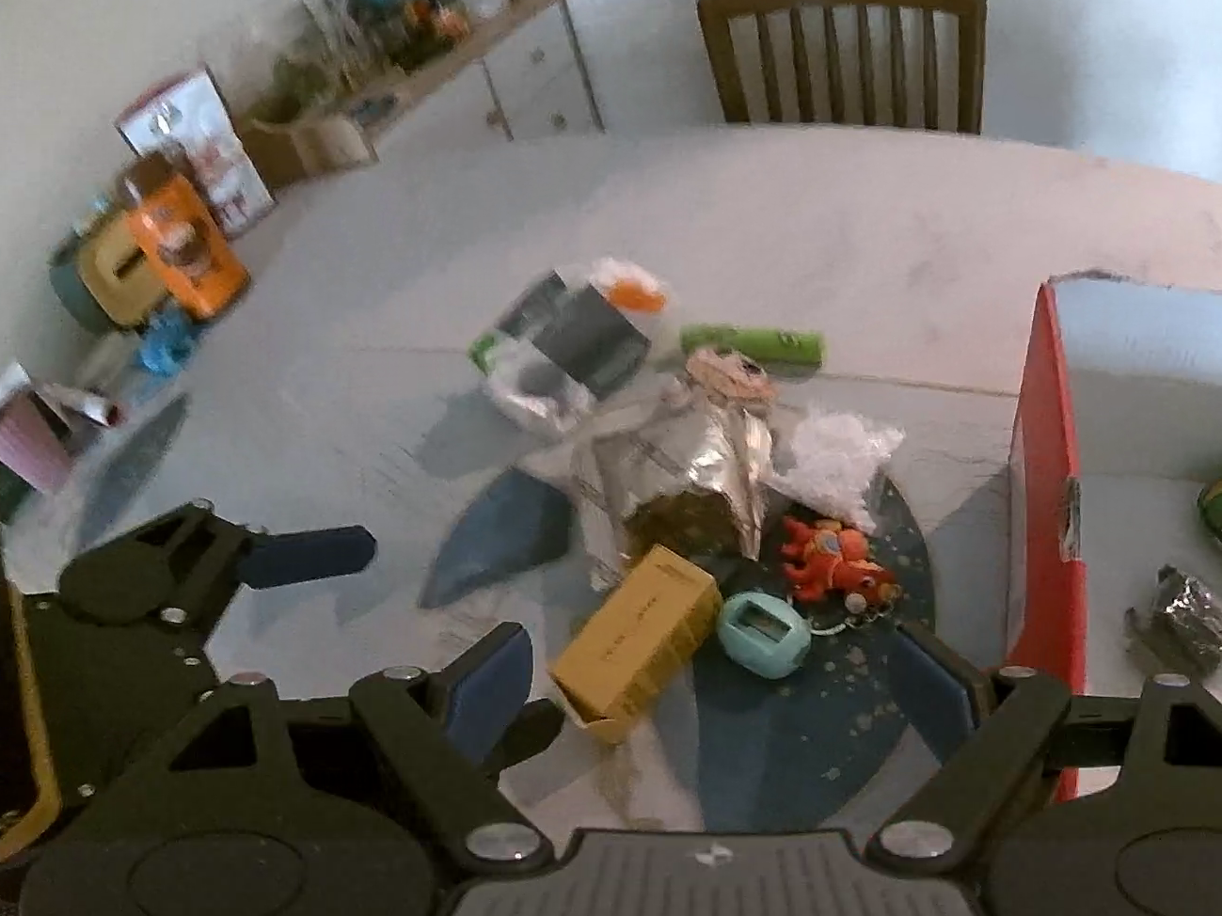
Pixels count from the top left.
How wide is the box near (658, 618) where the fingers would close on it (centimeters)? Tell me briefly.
The estimated width of the box near (658, 618) is 3.8 cm.
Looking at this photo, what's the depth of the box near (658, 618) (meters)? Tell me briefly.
The depth of the box near (658, 618) is 0.255 m.
